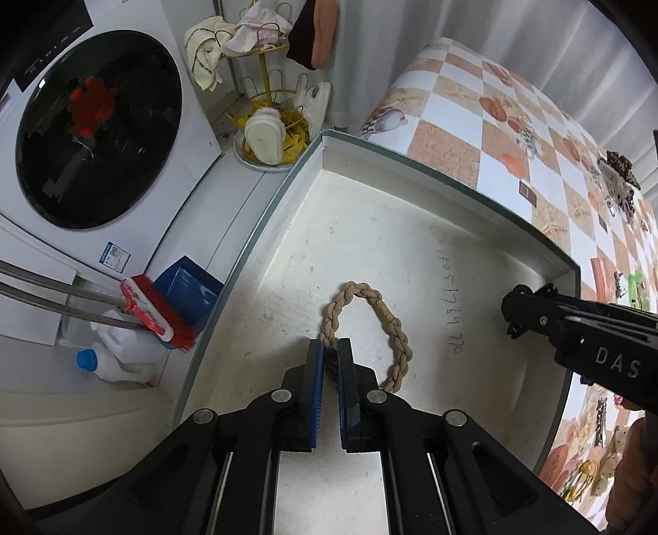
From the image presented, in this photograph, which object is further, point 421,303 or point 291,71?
point 291,71

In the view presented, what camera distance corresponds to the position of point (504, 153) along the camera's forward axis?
195mm

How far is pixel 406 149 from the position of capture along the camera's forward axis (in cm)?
18.3

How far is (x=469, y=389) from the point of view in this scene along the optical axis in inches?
5.19

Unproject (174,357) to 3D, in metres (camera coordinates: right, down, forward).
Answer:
(-0.484, 0.236, 0.650)

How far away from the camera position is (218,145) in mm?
786

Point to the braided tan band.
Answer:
[395,329]

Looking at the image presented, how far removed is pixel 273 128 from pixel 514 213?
27.07 inches

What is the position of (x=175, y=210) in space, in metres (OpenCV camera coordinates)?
(-0.534, -0.243, 0.727)

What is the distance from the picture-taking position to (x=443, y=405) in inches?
5.09

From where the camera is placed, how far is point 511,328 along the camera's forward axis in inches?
5.30

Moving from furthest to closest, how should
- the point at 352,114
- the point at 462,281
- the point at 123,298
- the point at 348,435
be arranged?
the point at 352,114 → the point at 123,298 → the point at 462,281 → the point at 348,435

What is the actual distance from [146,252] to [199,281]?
222 millimetres

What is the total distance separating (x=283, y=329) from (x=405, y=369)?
7.1 cm

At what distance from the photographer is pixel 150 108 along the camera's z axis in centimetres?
40.4

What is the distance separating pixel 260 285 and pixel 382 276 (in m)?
0.071

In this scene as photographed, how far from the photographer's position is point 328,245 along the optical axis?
15.0 centimetres
